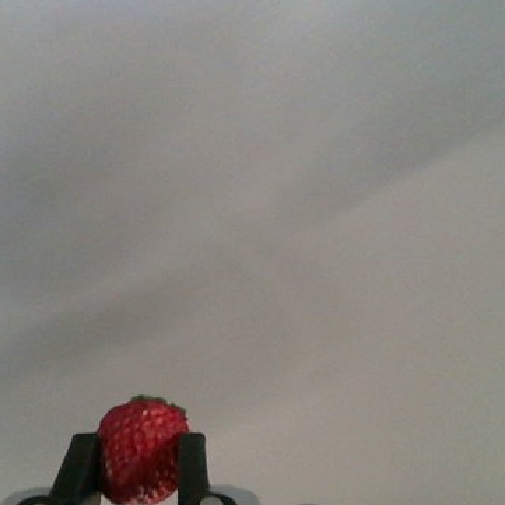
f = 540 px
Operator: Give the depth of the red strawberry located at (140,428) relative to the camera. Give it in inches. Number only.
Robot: 6.0
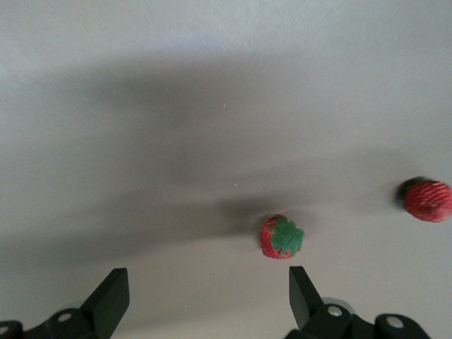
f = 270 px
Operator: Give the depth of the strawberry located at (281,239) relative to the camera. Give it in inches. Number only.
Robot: 7.7
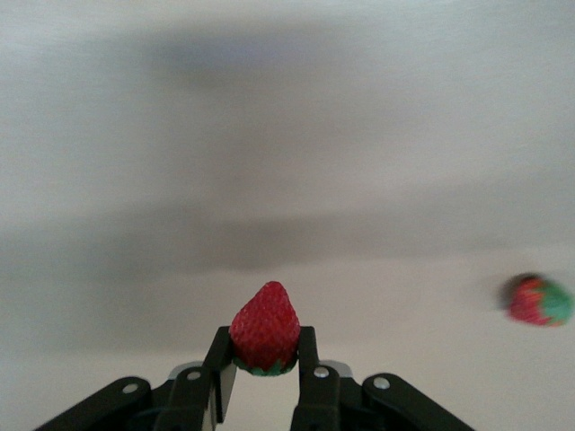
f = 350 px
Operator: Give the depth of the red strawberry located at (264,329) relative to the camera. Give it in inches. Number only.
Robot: 5.3
